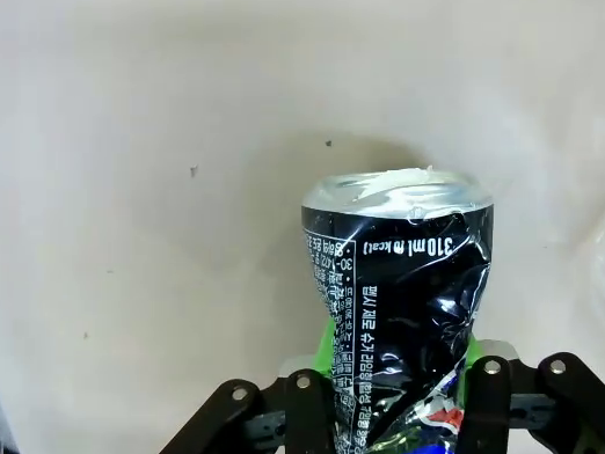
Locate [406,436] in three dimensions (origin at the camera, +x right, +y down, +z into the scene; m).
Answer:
(0.028, 0.057, 0.102)

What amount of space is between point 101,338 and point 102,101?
109mm

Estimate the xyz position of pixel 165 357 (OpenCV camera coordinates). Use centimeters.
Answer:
(-6.3, 6.0, 18.1)

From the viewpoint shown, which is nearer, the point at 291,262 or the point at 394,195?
the point at 394,195

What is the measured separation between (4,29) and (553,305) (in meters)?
0.286

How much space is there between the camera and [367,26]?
14.2 centimetres

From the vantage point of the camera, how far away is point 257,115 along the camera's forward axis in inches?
5.99

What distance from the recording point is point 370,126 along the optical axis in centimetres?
15.2

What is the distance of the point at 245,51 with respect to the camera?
146 millimetres

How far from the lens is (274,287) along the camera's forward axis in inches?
6.70

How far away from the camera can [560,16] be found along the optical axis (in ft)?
0.448

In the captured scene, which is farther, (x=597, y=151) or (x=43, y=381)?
(x=43, y=381)

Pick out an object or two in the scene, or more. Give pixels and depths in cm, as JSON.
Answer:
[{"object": "dark crushed can", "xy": [402, 313], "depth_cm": 9.7}]

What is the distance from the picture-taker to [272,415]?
95 millimetres

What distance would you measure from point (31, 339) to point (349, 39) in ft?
0.683

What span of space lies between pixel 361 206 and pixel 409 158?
67mm

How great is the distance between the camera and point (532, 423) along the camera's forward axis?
9.0cm
